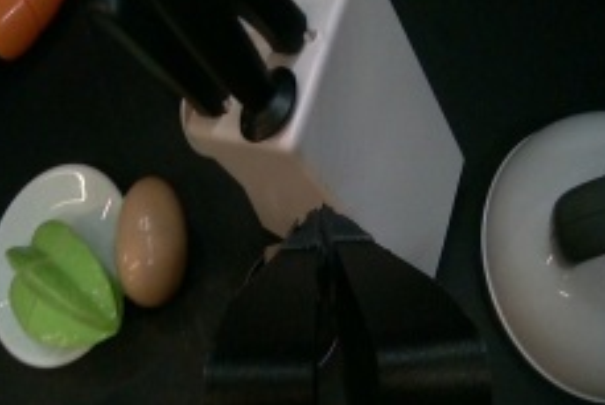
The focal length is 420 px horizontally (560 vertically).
**Question:** The egg located at (151,242) width? Give it in millimetres. No need to be exact. Don't use digits.
**Answer:** Thirty-six millimetres.

**Question:** Say the depth of the egg located at (151,242). Give it in millimetres. No need to be exact. Don't use digits.
**Answer:** Two hundred twenty-three millimetres.

